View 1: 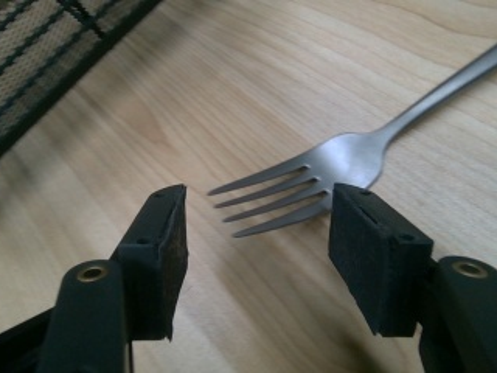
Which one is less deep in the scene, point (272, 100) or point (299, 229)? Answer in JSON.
{"result": "point (299, 229)"}

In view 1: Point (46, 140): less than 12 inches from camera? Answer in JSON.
{"result": true}

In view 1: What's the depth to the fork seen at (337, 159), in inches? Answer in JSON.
{"result_in": 4.9}

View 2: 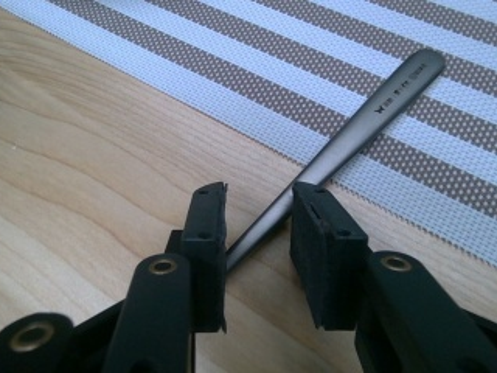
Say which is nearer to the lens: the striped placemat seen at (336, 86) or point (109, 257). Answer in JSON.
{"result": "point (109, 257)"}

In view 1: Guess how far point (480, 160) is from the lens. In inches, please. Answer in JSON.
{"result_in": 4.5}

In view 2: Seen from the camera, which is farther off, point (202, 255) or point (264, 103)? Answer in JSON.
{"result": "point (264, 103)"}

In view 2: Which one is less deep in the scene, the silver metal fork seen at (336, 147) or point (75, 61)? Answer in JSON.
{"result": "silver metal fork seen at (336, 147)"}

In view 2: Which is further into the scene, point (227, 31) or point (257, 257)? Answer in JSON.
{"result": "point (227, 31)"}

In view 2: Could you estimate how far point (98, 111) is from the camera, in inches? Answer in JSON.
{"result_in": 5.3}

